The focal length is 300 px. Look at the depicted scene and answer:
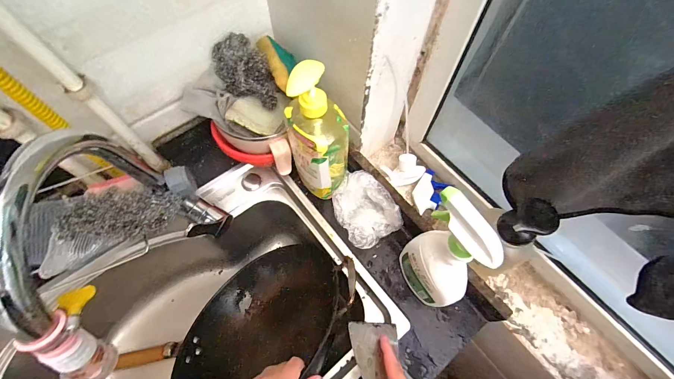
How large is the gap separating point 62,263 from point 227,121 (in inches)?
11.36

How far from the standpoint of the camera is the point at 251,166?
59.1 centimetres

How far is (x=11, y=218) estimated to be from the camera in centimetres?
20.0

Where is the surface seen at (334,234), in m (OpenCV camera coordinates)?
(-0.004, 0.080, 0.530)

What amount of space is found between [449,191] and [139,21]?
45.5cm

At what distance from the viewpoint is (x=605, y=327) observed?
46.0cm

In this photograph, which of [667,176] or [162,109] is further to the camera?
[162,109]

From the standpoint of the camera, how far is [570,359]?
46.3cm

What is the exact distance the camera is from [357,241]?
0.52 meters

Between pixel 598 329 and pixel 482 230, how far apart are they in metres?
0.37

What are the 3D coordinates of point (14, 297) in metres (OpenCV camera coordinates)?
(-0.214, 0.072, 0.198)

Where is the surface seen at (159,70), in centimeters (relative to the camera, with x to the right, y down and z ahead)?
(-28.2, -18.8, 47.4)

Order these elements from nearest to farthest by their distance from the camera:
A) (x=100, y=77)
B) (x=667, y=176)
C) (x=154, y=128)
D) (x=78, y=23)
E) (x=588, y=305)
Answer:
(x=667, y=176) → (x=78, y=23) → (x=100, y=77) → (x=588, y=305) → (x=154, y=128)

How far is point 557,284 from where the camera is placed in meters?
0.50

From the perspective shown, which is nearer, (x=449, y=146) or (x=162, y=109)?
(x=162, y=109)

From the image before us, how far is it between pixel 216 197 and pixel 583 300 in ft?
2.11

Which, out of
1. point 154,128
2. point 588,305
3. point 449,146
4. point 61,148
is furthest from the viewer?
point 449,146

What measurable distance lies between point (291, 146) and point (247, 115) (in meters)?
0.10

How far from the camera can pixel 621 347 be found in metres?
0.45

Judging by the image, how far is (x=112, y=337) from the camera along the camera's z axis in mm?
598

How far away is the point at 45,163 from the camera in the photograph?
227mm

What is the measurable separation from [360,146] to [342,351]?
34.1 cm

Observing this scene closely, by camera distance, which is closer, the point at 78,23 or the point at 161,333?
the point at 78,23
